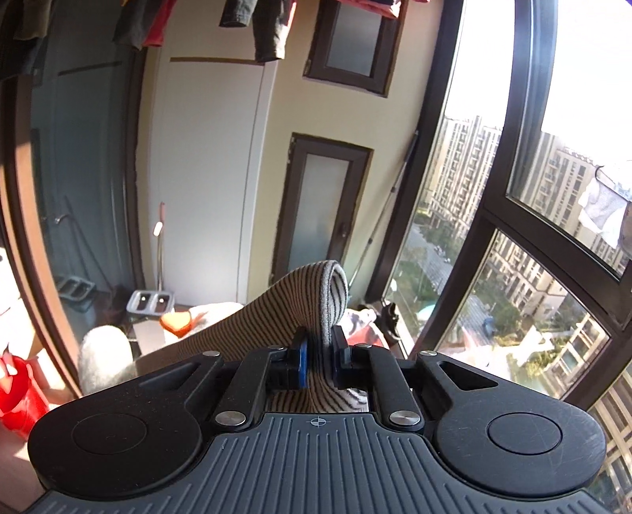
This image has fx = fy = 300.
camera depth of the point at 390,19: 113 cm.
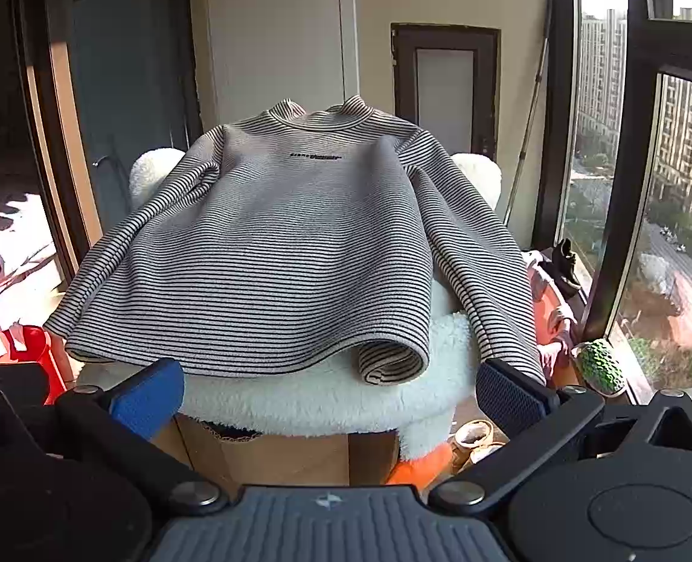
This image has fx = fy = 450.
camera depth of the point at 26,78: 88 cm.
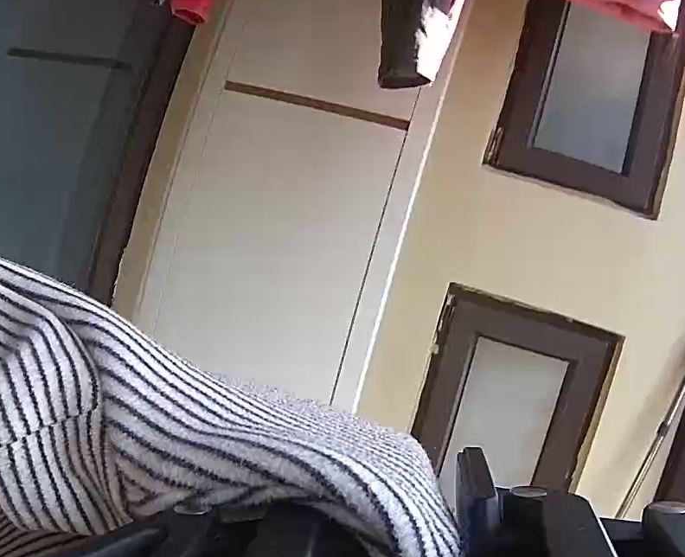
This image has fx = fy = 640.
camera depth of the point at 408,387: 156 cm.
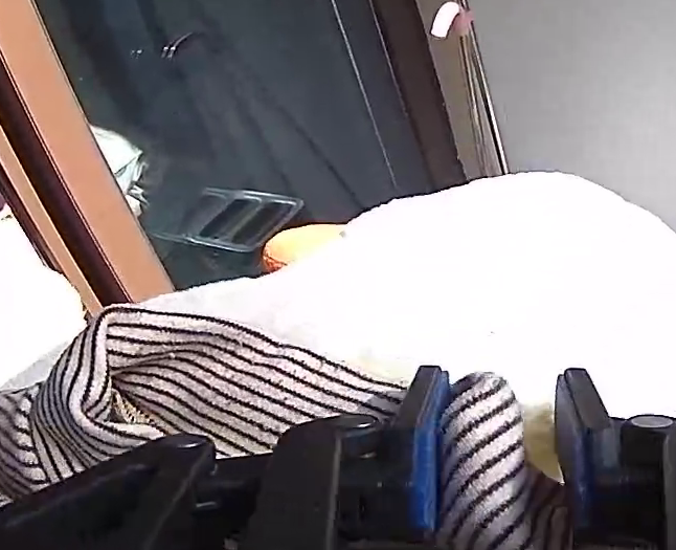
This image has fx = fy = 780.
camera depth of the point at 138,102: 152 cm.
